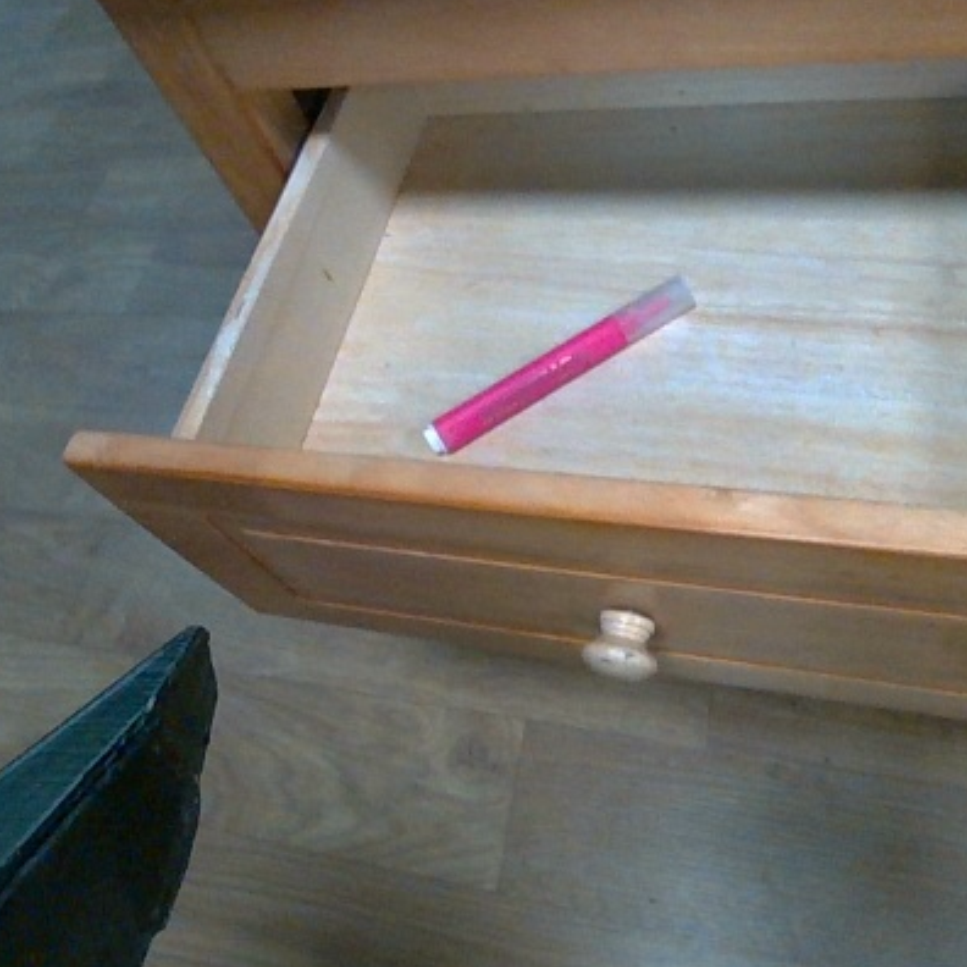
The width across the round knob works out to 2.2 centimeters.
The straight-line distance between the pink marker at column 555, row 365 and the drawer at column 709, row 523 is 16.4 centimeters.
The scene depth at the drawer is 25.5 centimeters.
